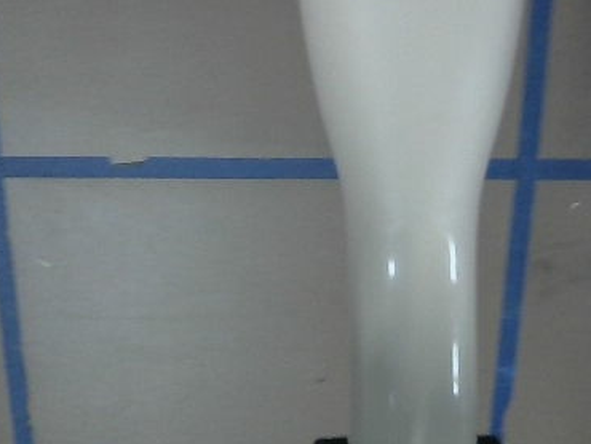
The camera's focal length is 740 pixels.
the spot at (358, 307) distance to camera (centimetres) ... 13.2
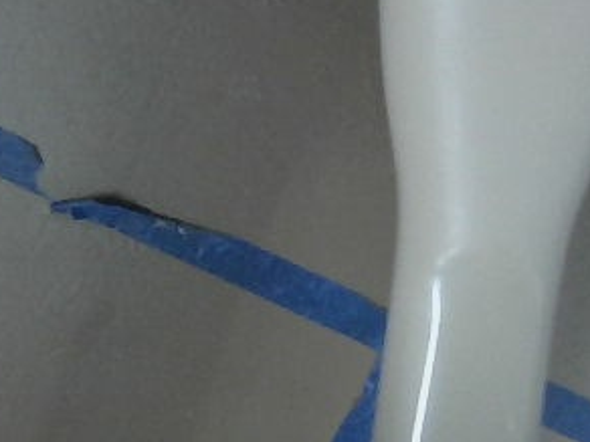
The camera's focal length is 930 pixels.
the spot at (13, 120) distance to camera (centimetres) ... 18.9
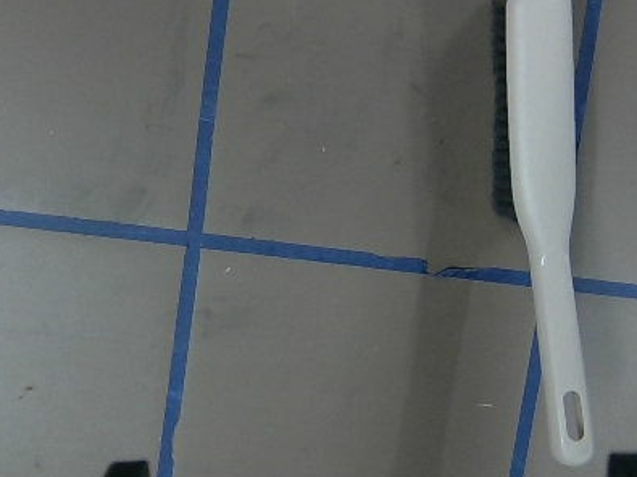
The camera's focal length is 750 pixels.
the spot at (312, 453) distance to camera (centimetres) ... 51.2
